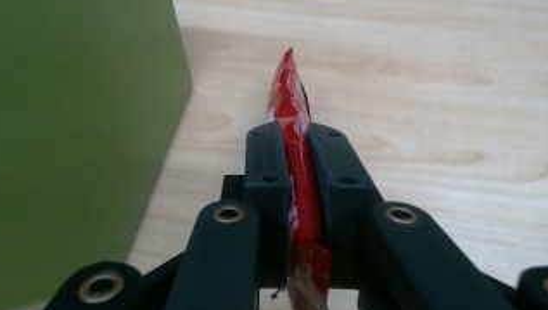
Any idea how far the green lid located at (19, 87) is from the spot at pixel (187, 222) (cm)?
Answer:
10.2
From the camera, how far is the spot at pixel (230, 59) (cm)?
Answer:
24.5
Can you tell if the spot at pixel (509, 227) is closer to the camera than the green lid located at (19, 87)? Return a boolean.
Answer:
false
